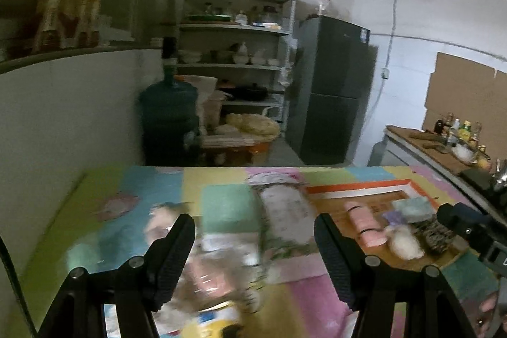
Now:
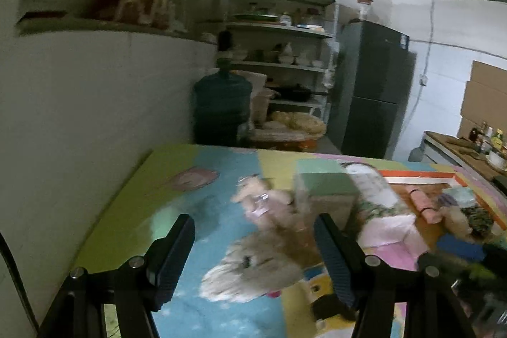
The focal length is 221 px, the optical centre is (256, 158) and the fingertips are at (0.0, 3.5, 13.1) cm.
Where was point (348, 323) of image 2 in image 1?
out of view
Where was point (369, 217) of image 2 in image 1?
[275, 258]
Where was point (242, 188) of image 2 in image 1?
[150, 219]
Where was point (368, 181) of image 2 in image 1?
[284, 209]
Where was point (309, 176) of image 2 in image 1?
[212, 208]
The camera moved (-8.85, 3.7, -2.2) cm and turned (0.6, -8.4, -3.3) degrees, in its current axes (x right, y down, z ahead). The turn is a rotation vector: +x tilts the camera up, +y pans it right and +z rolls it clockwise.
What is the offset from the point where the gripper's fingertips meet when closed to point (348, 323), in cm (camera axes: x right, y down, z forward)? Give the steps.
In image 1: out of view, so can't triangulate
Depth by eye: about 13.4 cm
Right of the camera: about 7.6 cm
Down from the camera: about 13.8 cm
From the fingertips = (right, down, depth) - fingertips = (7.6, 13.8, 13.4) - (0.0, 3.5, 13.1) = (7.6, 10.3, 0.3) cm
Between the fingers? no
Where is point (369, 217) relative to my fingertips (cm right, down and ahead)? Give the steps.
In image 1: (275, 258)
Lens distortion: too large to triangulate
Depth by eye: about 22.7 cm
Right of the camera: about 13.2 cm
Down from the camera: about 6.9 cm
From the fingertips = (right, down, depth) - fingertips = (13.2, 6.9, 22.7) - (0.0, 3.5, 13.1) = (13.2, 3.4, 9.6) cm
Between the fingers? no
